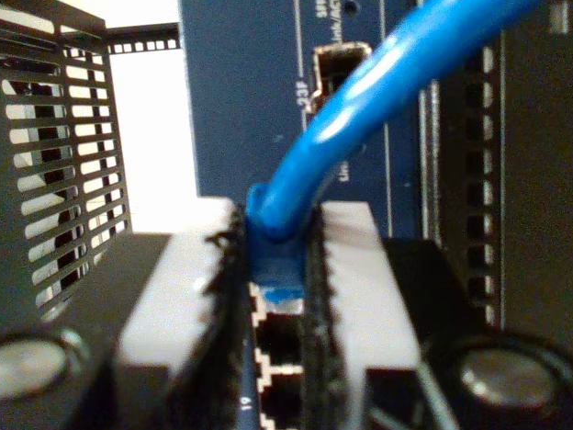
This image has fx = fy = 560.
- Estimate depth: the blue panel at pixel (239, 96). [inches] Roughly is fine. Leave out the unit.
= 4
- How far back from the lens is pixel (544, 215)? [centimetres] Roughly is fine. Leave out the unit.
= 10
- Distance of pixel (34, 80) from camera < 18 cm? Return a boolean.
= False
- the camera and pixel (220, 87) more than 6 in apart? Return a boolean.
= False
